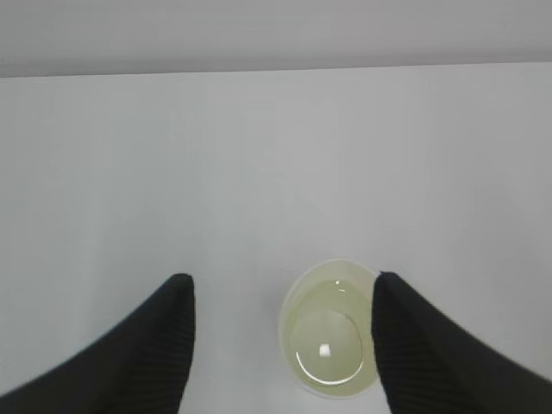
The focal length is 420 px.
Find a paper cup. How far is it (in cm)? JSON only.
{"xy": [332, 341], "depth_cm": 31.3}
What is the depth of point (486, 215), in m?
0.383
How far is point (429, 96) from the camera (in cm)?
45.9
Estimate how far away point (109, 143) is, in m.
0.417
